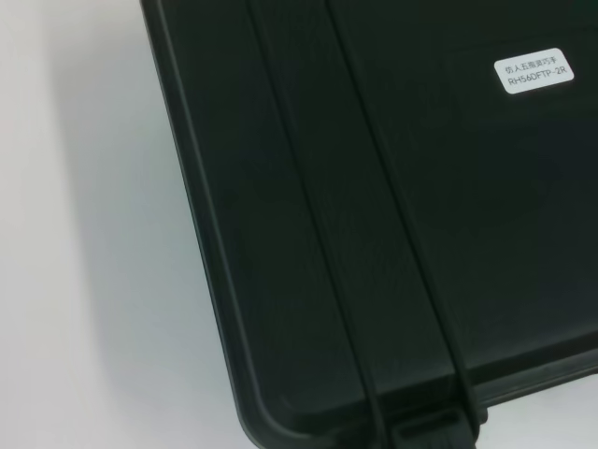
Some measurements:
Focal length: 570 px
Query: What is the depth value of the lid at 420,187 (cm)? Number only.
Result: 19.1
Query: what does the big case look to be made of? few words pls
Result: Hard plastic, by the look of it
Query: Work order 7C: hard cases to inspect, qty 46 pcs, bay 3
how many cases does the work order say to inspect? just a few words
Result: 46 pcs
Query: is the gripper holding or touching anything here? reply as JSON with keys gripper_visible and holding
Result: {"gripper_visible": false, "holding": null}
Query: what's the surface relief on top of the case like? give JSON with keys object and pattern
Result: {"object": "case", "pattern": "long straight parallel lines moulded into the top"}
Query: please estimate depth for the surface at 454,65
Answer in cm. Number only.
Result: 21.0
